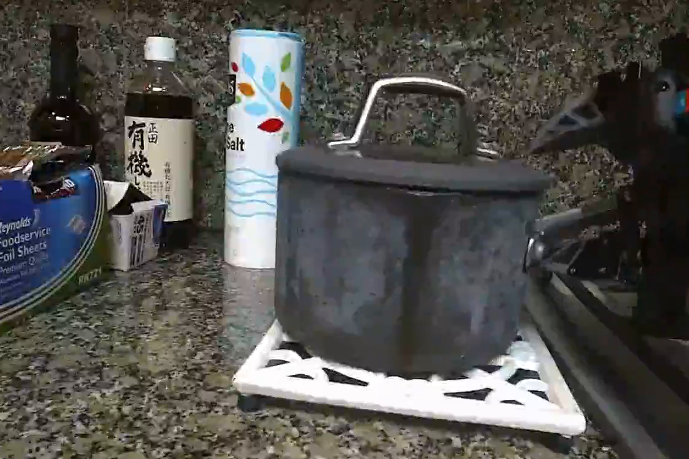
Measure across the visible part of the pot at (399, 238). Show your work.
Physical span ≈ 13.2 cm
Edge pixels: (278, 198), (524, 251)
Span in the image = √((524 − 278)² + (251 − 198)²) = 252 px
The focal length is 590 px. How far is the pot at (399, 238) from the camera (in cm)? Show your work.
Distance from the camera = focal length × physical span / span in the image = 590 × 13.2 / 252 = 30.9 cm
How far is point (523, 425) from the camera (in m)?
0.281
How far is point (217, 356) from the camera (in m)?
0.361
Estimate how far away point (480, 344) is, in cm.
31.0
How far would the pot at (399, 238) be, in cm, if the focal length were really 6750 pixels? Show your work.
Distance from the camera = focal length × physical span / span in the image = 6750 × 13.2 / 252 = 353.6 cm
